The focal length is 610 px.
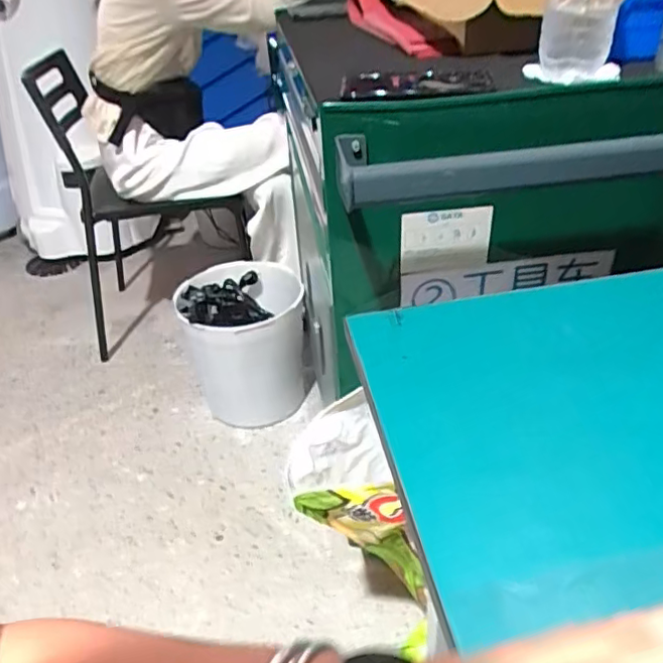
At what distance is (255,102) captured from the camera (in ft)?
7.67

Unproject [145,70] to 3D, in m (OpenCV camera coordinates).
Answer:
(-0.400, -0.563, 1.303)

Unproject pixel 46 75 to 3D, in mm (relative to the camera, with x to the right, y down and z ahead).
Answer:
(-708, -637, 1506)

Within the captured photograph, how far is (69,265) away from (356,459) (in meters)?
1.57

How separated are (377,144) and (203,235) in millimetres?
1484

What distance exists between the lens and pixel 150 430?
1443 mm

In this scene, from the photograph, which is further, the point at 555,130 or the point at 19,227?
the point at 19,227

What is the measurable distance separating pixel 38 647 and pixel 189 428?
3.857 ft

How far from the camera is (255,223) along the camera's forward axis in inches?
60.24

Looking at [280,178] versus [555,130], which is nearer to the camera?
[555,130]

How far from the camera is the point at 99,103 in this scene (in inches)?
53.10

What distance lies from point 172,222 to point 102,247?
0.24 metres

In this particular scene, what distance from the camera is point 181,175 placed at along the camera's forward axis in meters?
1.43

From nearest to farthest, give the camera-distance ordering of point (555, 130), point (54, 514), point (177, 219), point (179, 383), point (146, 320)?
point (555, 130) < point (54, 514) < point (179, 383) < point (146, 320) < point (177, 219)

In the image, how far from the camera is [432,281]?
2.355 feet

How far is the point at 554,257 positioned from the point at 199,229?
153.5cm

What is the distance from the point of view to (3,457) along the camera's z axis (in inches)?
56.42

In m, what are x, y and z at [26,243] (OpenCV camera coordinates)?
(-1.070, -0.309, 2.126)

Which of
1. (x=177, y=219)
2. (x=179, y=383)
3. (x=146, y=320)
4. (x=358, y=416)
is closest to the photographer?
(x=358, y=416)

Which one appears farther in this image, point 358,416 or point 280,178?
point 280,178

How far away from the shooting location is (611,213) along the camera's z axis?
0.67 metres

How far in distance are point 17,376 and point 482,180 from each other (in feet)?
4.70

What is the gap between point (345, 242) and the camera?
846mm
